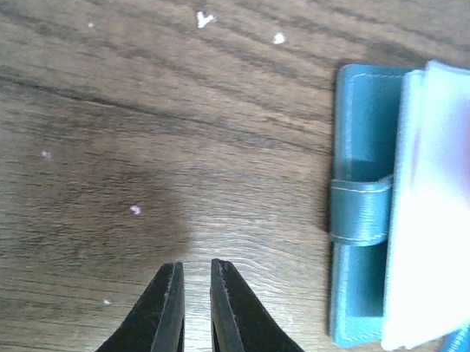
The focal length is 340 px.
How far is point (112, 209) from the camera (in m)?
0.102
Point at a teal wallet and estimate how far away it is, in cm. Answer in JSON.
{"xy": [368, 89], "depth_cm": 12.0}
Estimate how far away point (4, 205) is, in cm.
9.3
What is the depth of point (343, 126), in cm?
11.9
